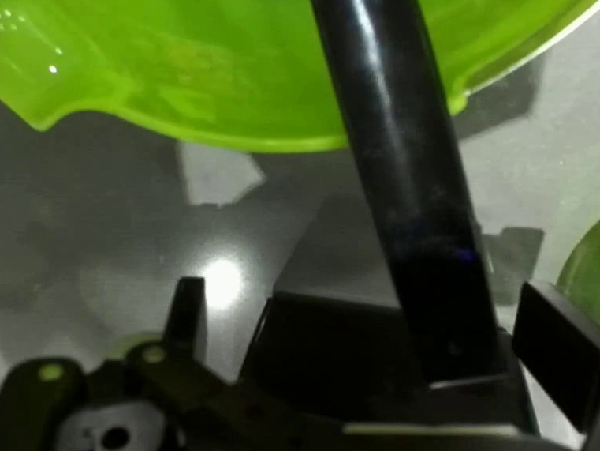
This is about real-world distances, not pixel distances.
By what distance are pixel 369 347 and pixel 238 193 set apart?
0.083m

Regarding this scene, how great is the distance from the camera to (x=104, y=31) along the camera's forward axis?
0.526ft

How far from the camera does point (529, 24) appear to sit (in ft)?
0.429

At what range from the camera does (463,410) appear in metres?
0.207

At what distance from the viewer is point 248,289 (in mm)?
266

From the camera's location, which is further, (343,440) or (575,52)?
(575,52)

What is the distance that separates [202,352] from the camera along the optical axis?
0.453 ft

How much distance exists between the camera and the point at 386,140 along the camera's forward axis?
0.389 feet

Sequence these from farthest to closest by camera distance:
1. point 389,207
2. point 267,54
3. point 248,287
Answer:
point 248,287
point 267,54
point 389,207

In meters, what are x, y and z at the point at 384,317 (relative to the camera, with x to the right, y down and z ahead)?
(0.036, 0.039, 0.251)

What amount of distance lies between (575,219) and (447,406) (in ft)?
0.279

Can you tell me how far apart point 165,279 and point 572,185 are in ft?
0.578

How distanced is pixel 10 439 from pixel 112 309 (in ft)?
0.677

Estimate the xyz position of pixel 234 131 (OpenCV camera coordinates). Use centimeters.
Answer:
(-1.6, -2.2, 13.7)

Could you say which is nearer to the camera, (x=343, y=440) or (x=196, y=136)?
(x=343, y=440)

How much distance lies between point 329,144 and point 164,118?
4.0cm

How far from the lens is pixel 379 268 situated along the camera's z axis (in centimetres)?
24.9

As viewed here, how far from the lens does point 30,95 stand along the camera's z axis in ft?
0.494

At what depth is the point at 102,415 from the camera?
10.6cm

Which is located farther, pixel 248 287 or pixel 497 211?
pixel 248 287

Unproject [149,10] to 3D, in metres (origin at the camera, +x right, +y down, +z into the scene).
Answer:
(-0.046, -0.066, 0.176)

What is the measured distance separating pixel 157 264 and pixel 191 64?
0.127 metres

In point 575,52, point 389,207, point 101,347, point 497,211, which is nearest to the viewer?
point 389,207
